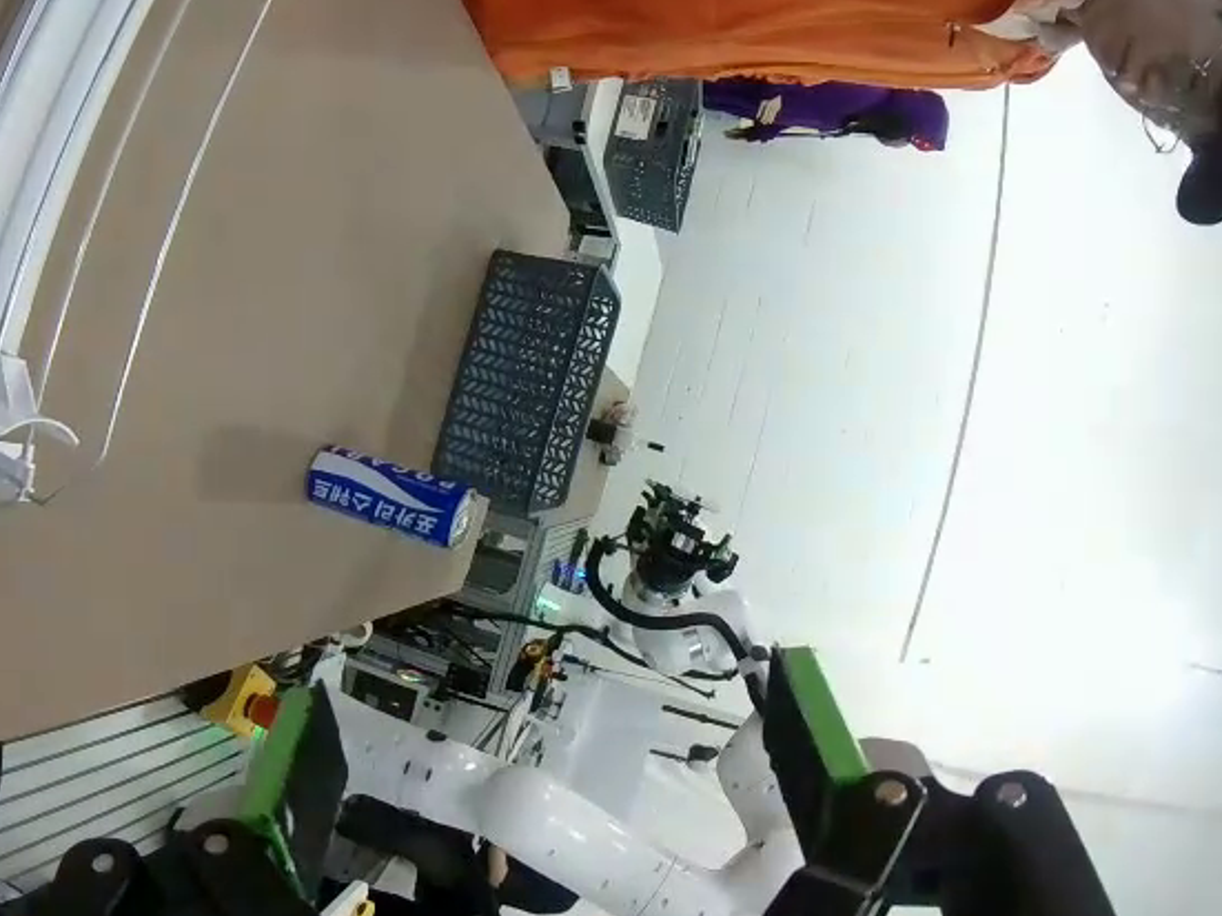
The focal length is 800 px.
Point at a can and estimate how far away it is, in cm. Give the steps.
Location: (362, 486)
Edges: (308, 471), (471, 521)
Size in pixels = sqrt((471 - 308)**2 + (521 - 471)**2) = 170 px
Real size ~ 14.2 cm
Depth = focal length * real size / size in pixels = 800 * 14.2 / 170 = 66.8 cm
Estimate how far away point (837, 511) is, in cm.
367.2
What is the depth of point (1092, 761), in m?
3.164
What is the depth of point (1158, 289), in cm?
326.0
